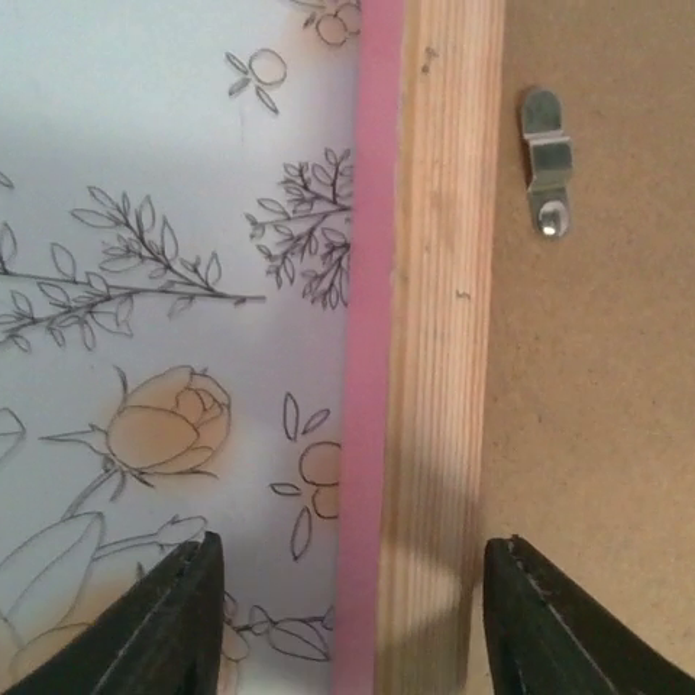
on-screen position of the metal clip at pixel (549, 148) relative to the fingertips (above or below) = above
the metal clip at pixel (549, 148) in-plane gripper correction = right 31 mm, then up 58 mm
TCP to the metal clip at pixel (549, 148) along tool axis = 33 mm
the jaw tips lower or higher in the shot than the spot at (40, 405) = lower
